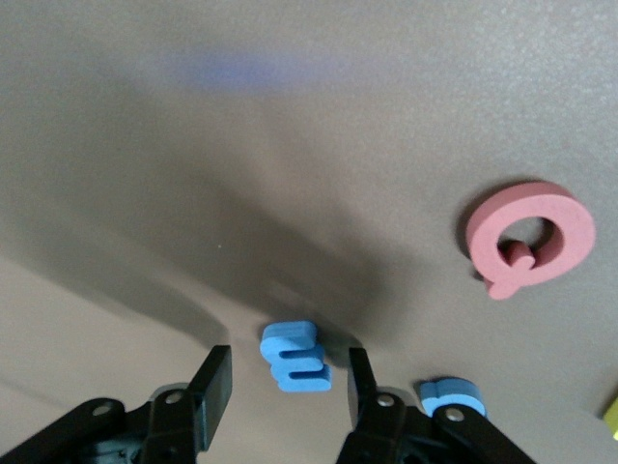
Query: Compare the depth of pixel (491, 35) and pixel (430, 274); which is closer to the camera?
Result: Pixel (491, 35), it seems.
Query: Between pixel (56, 223) and pixel (146, 113), which is further from where the shot was taken?
Result: Pixel (56, 223) is more distant.
Query: How far away from the viewer does pixel (71, 224) sit? I need it in mm.
Result: 136 mm, roughly.
Query: depth from camera for pixel (128, 156)
I need it in mm.
Result: Somewhere near 116 mm.
Query: Where along the depth axis is pixel (426, 438), counting from the camera? I need it in mm.
Result: About 104 mm.
Query: Pixel (146, 113) to pixel (71, 224), how far? I need it in mm.
Result: Somewhere around 58 mm.
Query: Checking: how far is pixel (426, 438) from pixel (56, 223)? I need it in mm.
Result: ~144 mm
